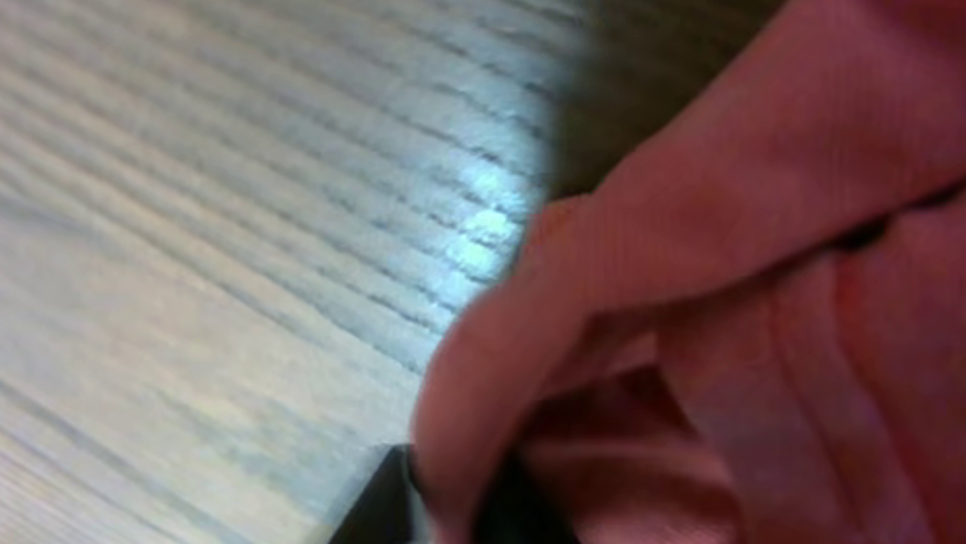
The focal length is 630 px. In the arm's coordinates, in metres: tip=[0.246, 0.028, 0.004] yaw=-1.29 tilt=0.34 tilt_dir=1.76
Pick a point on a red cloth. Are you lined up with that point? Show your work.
Red cloth: pixel (770, 387)
Spot straight below the gripper: (484, 402)
Gap right in the image: about 0.041 m
Gap up in the image: about 0.024 m
Image right, in the arm's axes = (cos(yaw), sin(yaw)) = (cos(-1.29), sin(-1.29)) = (0.277, -0.961)
Image up, in the arm's axes = (-sin(yaw), cos(yaw)) = (0.961, 0.277)
Move = gap right * image right + gap up * image up = 0.041 * (0.277, -0.961) + 0.024 * (0.961, 0.277) = (0.034, -0.033) m
Goal = tip + move = (0.246, 0.028) + (0.034, -0.033) = (0.280, -0.005) m
Length of the move = sqrt(0.034^2 + (-0.033)^2) = 0.047 m
Lined up (within 0.02 m)? 0.047 >= 0.02, so no
